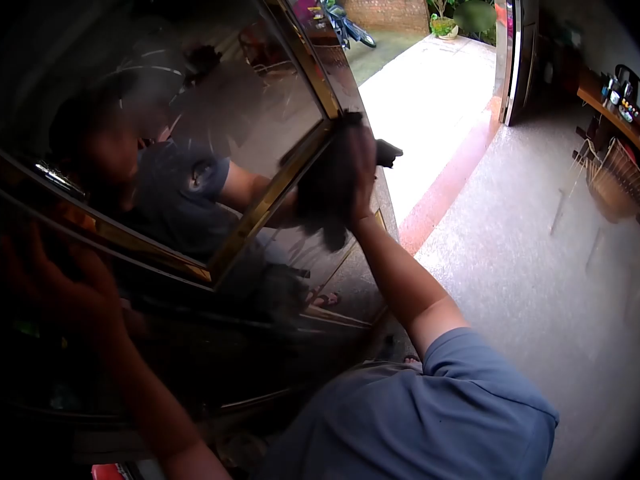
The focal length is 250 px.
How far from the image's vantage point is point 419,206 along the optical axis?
4.853ft

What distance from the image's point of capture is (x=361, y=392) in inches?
11.48

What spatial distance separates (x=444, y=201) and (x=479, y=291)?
1.953ft

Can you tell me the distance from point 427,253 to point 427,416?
4.357ft

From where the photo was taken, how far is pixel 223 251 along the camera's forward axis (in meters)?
0.315

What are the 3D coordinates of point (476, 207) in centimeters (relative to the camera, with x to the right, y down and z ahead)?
(95.5, -20.3, 128.4)

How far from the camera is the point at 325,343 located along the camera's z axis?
108.5 centimetres

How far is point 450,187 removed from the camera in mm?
1405

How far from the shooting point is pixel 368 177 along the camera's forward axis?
0.396 meters

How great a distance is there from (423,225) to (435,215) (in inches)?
4.22

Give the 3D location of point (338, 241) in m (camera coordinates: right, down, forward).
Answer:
(0.031, 0.003, 0.411)

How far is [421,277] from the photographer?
37.5 cm

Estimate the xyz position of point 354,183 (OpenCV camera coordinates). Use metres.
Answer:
(0.053, -0.087, 0.376)

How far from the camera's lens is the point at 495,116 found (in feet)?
4.475

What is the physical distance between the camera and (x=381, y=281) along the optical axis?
42.0 centimetres
